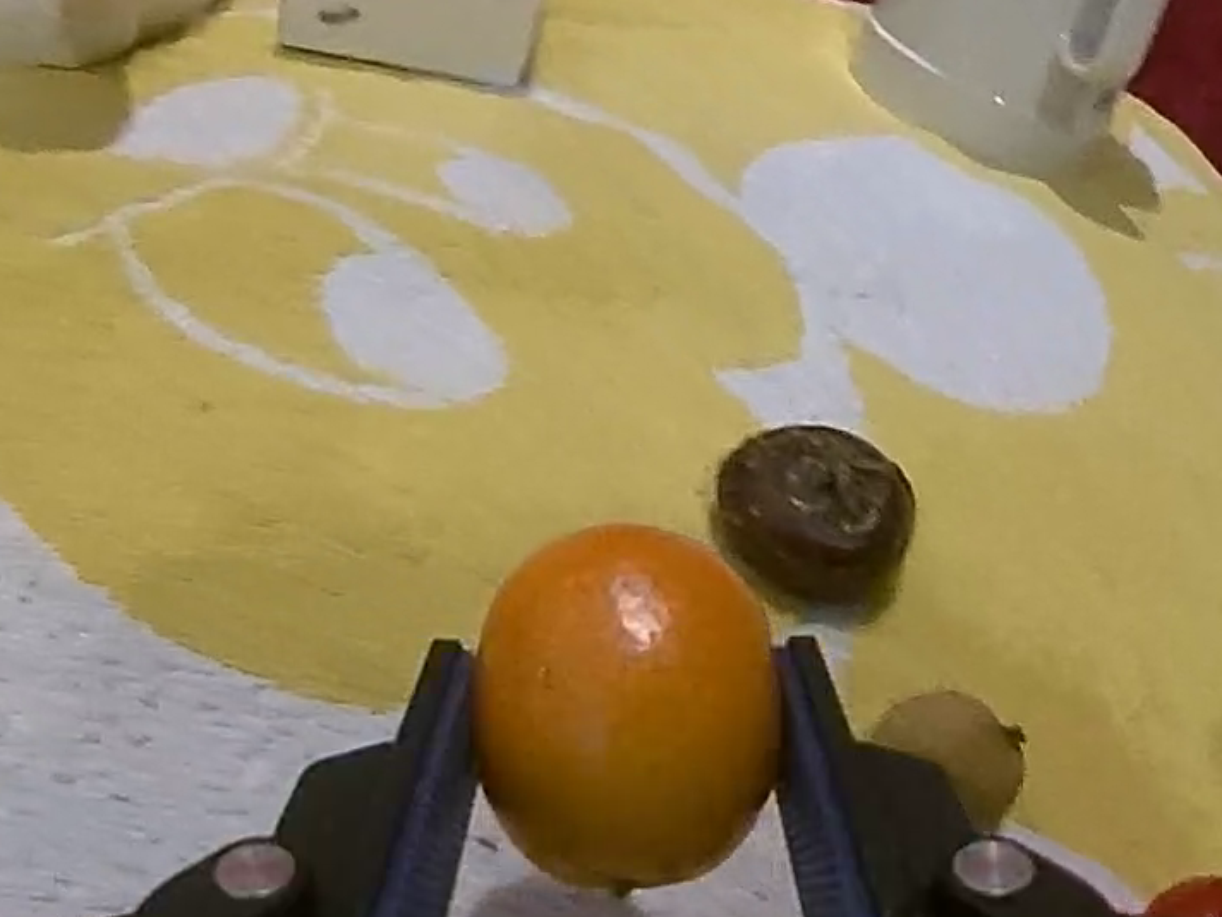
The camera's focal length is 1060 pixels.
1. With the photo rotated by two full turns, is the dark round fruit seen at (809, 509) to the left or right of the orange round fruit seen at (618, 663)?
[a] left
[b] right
b
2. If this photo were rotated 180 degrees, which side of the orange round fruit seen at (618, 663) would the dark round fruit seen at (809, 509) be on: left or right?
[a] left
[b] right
a
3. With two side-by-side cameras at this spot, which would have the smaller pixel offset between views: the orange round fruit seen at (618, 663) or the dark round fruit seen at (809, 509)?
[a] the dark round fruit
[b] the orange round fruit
a
